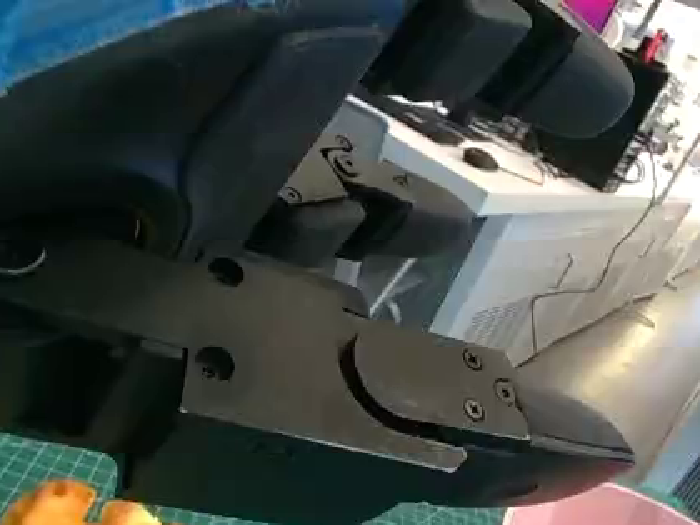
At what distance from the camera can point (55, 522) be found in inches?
10.38

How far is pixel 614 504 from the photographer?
0.35 meters

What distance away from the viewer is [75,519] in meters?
0.27

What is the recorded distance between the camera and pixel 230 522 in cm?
34.3

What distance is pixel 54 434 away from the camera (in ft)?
0.23

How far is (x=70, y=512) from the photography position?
0.891 ft
